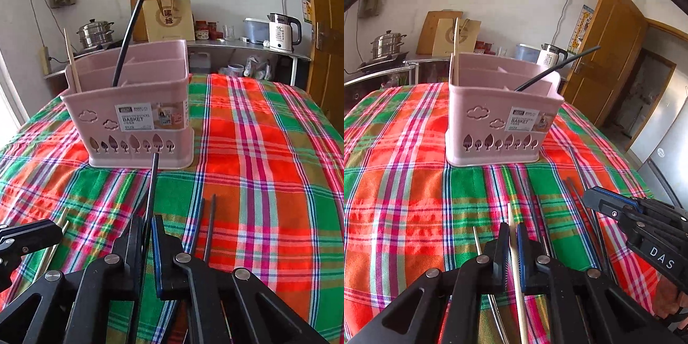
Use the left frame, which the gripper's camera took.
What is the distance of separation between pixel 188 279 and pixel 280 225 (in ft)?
0.461

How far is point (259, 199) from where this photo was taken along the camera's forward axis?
0.623 feet

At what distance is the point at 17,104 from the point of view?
964mm

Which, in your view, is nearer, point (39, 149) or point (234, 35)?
point (39, 149)

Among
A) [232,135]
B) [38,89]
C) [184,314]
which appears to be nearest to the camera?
[184,314]

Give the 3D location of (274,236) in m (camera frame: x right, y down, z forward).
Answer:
(0.101, 0.061, 0.158)

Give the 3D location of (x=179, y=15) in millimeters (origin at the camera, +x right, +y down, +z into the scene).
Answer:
(87, -979, 901)

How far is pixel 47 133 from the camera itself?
334 millimetres

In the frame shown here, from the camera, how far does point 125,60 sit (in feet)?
0.738

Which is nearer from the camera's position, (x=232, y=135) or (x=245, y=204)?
(x=245, y=204)

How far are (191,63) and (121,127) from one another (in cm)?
130.1

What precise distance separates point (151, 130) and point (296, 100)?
379 millimetres

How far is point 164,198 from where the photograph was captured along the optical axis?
0.665 feet

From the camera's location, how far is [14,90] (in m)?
0.880

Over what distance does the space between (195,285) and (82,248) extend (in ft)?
0.478

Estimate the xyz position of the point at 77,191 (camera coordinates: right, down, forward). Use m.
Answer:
(-0.118, 0.024, 0.218)

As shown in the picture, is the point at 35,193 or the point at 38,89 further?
the point at 38,89

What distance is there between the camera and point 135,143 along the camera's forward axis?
220mm

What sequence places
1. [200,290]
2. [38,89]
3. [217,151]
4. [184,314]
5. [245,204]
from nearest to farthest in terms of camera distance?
[200,290] < [184,314] < [245,204] < [217,151] < [38,89]

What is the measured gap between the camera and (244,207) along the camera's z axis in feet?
0.609

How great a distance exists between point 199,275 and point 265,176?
0.177m

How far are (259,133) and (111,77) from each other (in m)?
0.226

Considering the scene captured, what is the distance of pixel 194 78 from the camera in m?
0.458
